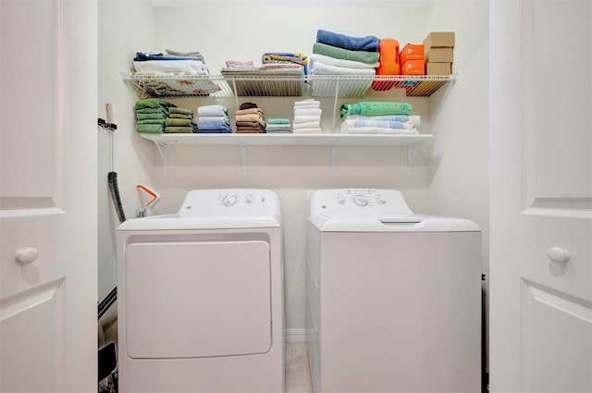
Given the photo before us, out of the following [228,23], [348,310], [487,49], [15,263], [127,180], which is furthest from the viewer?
[228,23]

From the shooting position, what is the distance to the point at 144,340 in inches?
45.2

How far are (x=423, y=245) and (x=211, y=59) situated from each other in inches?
78.5

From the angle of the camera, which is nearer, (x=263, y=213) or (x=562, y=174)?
(x=562, y=174)

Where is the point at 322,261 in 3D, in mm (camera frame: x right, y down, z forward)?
(117, 288, 1107)

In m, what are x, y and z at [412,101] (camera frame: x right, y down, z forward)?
(0.94, -0.77, 2.01)

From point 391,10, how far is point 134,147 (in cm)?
221

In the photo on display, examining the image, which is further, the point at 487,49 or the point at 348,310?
the point at 487,49

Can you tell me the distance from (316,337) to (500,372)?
30.2 inches

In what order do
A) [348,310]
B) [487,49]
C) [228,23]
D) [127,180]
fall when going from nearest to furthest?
[348,310]
[487,49]
[127,180]
[228,23]

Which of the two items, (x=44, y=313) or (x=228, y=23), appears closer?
(x=44, y=313)

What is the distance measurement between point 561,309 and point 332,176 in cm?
156

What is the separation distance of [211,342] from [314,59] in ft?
5.64

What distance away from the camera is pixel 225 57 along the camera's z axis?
1978mm

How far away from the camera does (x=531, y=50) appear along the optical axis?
0.58 metres

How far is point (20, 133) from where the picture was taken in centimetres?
53

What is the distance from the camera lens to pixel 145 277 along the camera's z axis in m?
1.14

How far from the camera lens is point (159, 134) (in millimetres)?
1677

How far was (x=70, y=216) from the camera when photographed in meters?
0.66

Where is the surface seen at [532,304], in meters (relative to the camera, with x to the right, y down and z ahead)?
(0.56, 0.26, 0.59)

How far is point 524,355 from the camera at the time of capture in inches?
23.9

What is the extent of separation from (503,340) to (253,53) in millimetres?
2204

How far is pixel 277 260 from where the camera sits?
3.94ft
